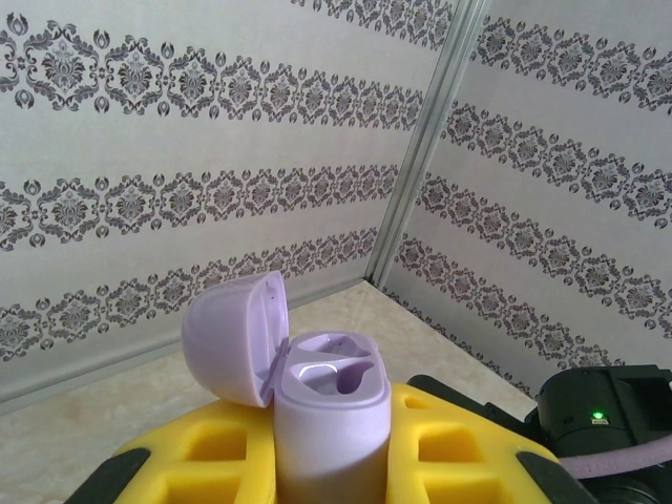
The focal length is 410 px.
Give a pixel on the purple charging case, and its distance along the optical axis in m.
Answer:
[331,420], 0.062 m

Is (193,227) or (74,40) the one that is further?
(193,227)

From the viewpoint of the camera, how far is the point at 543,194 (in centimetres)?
65.2

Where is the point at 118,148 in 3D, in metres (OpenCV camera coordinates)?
(-0.211, -0.107, 0.410)

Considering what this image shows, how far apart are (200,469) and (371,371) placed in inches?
1.28

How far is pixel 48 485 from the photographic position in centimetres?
37.6

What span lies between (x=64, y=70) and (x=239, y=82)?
177 mm

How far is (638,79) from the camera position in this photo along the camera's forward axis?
54.4 centimetres

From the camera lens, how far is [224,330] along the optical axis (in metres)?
0.066

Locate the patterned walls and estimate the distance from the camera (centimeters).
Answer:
(158, 158), 44.5 centimeters

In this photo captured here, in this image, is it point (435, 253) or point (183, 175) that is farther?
point (435, 253)

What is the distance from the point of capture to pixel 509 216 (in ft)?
2.283

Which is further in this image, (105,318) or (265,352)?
(105,318)

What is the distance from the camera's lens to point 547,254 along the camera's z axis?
665mm

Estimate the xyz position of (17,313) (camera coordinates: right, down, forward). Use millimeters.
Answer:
(-320, 60, 419)

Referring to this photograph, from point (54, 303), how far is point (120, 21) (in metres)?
0.294

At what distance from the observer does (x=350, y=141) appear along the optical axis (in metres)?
0.651

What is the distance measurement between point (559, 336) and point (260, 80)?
60.2cm

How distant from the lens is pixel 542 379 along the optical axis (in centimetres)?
70.6
